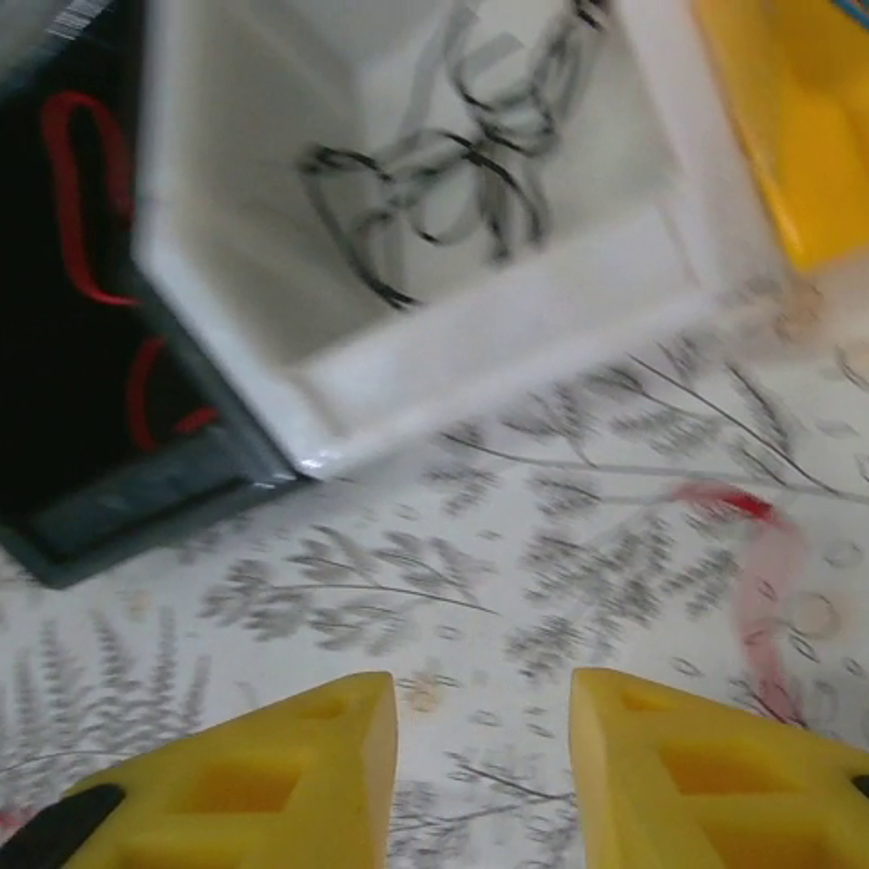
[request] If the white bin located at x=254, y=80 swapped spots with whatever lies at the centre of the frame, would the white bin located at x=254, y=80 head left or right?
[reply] right
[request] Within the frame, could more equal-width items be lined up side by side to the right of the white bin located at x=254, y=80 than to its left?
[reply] yes
